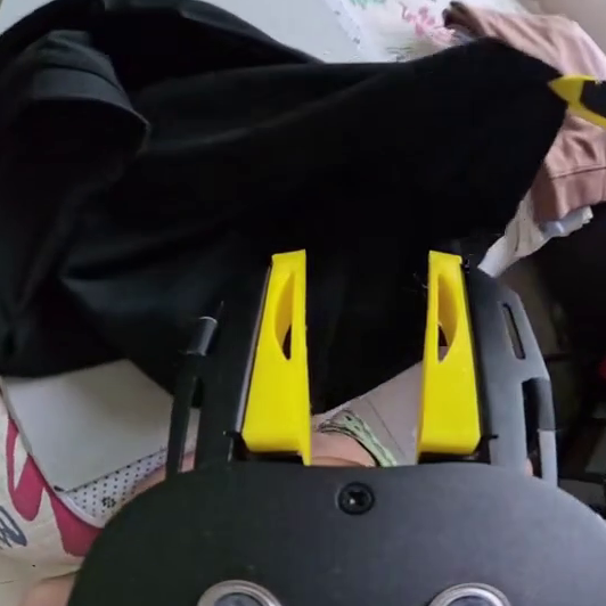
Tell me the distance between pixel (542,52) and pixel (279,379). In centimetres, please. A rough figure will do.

56 centimetres

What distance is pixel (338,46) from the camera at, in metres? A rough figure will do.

0.29 metres, roughly.

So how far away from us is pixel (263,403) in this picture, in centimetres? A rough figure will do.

That's 8 centimetres.

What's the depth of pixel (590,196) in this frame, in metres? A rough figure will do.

It's roughly 0.33 metres from the lens.

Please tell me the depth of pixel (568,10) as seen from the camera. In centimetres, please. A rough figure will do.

Close to 62 centimetres.

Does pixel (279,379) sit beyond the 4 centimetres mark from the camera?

yes

